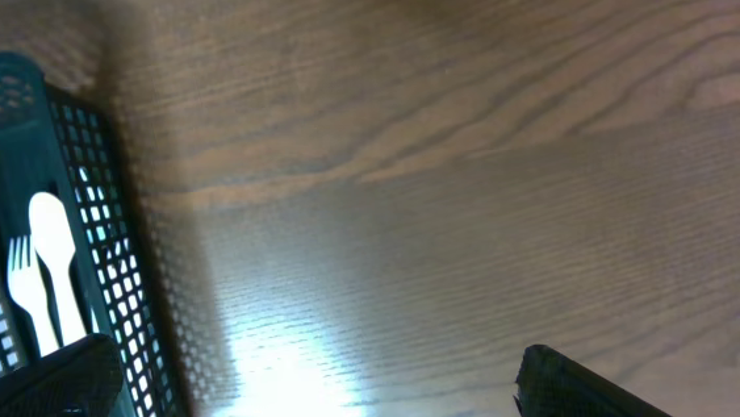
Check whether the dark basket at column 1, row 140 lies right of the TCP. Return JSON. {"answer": false}
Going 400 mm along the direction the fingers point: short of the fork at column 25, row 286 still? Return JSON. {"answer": false}
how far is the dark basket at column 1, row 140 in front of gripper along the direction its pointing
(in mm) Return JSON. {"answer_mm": 228}
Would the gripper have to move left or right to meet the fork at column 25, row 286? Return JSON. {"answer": "left"}
